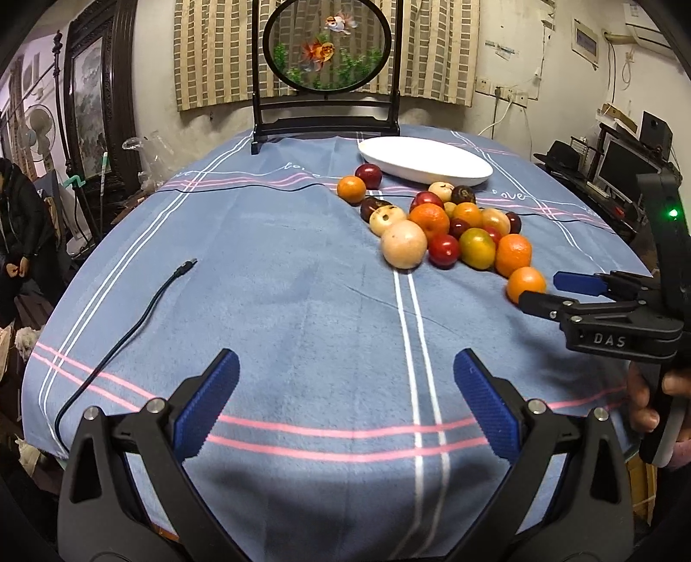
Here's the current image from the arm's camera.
Turn this picture upside down. Is the pale yellowish round fruit located at 404,241 then on the left or right of the big orange located at 514,250?
right
After a horizontal mirror of the image, is the pale yellowish round fruit located at 404,241 found to the left or right of the big orange located at 514,250?
right
